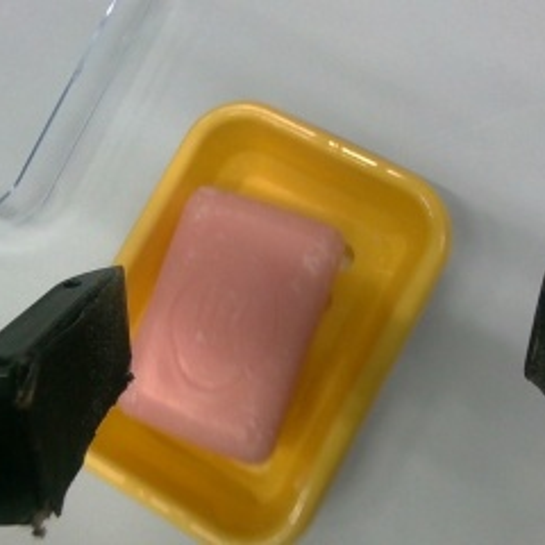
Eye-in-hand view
**Question:** quick one: in the image, would the yellow dish at (253, 153) go down or up to get to the pink soap bar at (250, 266)?
**Answer:** down

**Question:** Is the pink soap bar at (250, 266) too wide to fit in the gripper, which opens to 3 centimetres? (yes/no)
**Answer:** Yes

